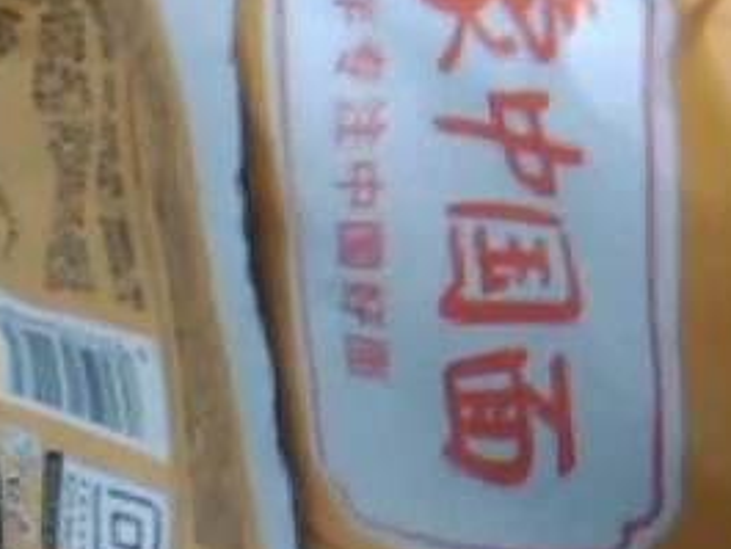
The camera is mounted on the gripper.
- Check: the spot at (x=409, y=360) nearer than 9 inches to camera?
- yes
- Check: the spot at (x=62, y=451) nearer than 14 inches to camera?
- yes
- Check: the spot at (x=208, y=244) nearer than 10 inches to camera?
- yes
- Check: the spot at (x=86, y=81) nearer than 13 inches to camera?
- yes
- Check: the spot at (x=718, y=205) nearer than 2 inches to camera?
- no
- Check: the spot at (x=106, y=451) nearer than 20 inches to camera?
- yes
